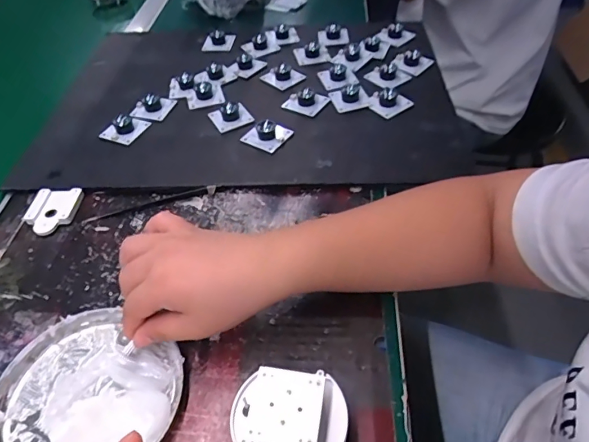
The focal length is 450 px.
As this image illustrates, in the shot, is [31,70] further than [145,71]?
Yes

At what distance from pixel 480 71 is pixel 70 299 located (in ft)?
2.565

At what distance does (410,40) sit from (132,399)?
1.881ft

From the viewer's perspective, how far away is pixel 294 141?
0.494 meters

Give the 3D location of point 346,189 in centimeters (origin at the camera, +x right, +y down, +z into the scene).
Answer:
(5.1, -3.1, 44.5)

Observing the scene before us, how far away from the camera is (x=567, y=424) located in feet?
0.883

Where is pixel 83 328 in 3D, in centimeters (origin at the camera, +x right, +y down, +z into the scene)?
(-16.7, 8.5, 35.6)

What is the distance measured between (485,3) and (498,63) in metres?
0.106

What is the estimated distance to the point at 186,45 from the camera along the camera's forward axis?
67.8 centimetres

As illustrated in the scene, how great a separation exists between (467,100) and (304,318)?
673 millimetres

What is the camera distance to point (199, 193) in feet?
1.474

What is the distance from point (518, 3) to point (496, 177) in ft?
1.764

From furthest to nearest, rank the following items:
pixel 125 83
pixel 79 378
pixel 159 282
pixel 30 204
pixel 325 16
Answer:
pixel 325 16
pixel 125 83
pixel 30 204
pixel 79 378
pixel 159 282

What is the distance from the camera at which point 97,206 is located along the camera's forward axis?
45.0 cm

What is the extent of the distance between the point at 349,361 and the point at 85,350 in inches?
7.86

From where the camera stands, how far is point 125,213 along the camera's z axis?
43.9cm

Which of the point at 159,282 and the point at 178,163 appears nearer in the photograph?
the point at 159,282

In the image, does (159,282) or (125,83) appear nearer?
(159,282)

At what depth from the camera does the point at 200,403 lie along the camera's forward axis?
31.3cm

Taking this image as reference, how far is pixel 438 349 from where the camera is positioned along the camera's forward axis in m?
0.536

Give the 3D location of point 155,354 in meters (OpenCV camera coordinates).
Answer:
(-0.104, 0.100, 0.337)

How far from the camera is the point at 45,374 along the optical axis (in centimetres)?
33.0

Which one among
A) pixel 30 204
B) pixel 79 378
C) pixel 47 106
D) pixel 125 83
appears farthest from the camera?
pixel 47 106
